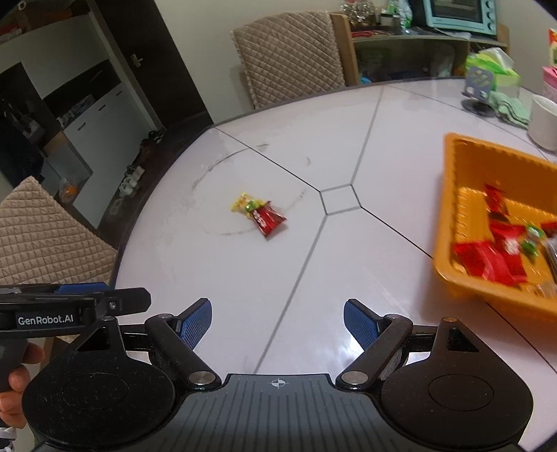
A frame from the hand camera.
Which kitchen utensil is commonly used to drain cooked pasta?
A colander
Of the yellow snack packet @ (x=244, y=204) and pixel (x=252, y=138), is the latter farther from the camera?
yes
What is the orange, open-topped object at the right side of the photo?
A bin or tray
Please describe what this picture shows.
A black gripper is held over a large pale table on which small red and yellow packets lie, with an orange bin holding red items to the right and woven chairs behind.
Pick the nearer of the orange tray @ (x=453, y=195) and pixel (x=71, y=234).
the orange tray @ (x=453, y=195)
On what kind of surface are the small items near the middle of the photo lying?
A light-coloured table
